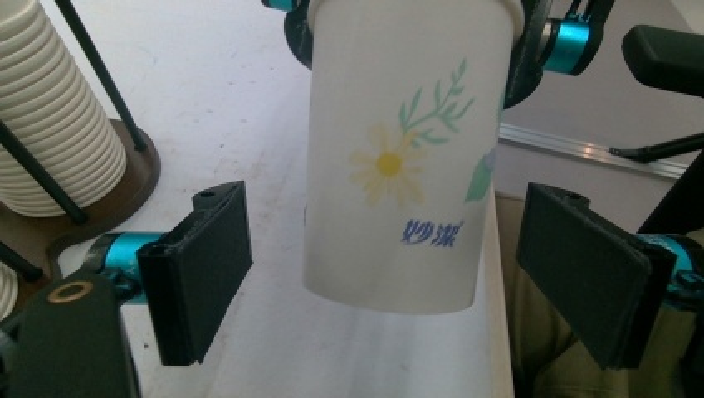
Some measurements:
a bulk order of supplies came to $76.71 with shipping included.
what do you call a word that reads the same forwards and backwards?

it's called a palindrome.

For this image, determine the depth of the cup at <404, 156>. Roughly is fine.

It's 92 mm away.

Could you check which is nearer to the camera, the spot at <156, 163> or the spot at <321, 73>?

Pretty sure it's the spot at <321, 73>.

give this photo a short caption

a flower-print paper cup among black and teal gripper parts above a white tabletop.

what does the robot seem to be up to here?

handling a paper cup

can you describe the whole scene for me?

a white paper cup with a yellow flower, green leaves and blue chinese lettering is in the middle, over a white surface. black gripper pads with shiny blue-teal parts are on both sides, and more gripper-like parts show near the top of the cup. on the left there's a stack of white cup-like items in a dark rack.

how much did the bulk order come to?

the bulk order came to $76.71.

